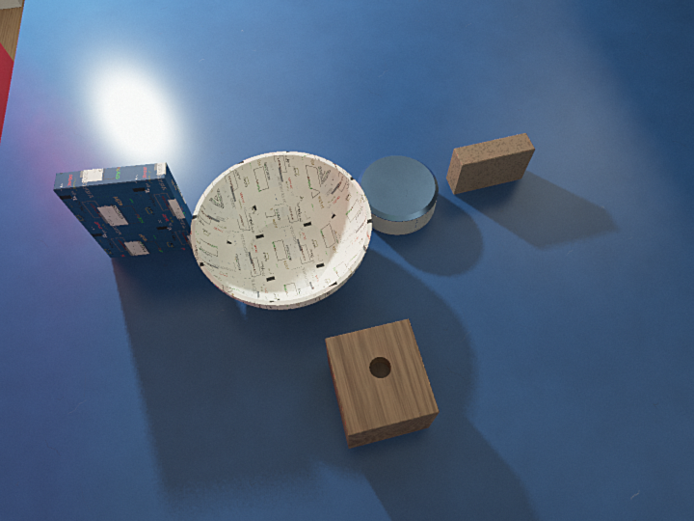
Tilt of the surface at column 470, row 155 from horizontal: 0 degrees
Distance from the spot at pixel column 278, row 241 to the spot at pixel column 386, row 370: 7.3 inches
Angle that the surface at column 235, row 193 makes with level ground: 63 degrees
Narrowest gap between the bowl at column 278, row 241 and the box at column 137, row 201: 0.4 inches
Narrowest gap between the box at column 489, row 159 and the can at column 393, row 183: 0.9 inches
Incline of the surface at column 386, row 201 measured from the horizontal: 0 degrees
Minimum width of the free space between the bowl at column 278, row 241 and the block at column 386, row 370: 1.4 inches
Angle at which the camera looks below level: 62 degrees
